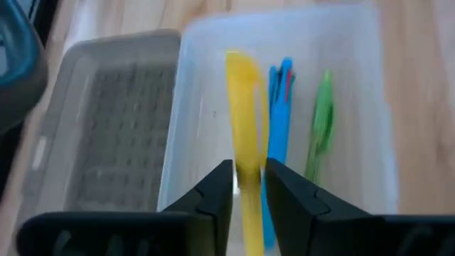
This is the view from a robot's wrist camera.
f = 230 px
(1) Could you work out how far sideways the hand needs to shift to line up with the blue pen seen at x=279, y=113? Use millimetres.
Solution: It comes to 26 millimetres right.
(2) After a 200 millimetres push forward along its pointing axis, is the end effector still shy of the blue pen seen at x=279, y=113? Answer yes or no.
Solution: no
